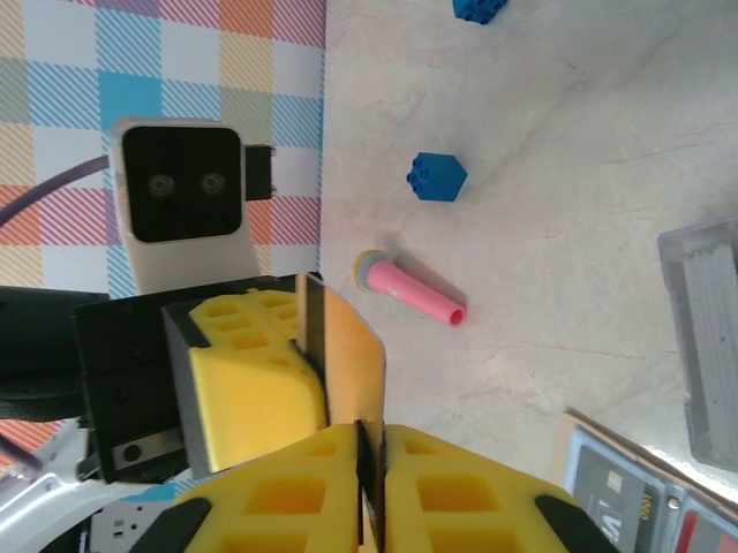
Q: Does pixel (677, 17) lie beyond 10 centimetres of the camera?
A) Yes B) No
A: A
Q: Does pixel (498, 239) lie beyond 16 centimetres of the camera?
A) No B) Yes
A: B
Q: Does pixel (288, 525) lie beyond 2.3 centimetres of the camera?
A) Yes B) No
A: A
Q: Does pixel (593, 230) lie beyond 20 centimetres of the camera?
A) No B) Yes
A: B
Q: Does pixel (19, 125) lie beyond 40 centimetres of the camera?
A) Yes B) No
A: A
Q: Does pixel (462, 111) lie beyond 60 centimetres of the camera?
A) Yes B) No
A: B
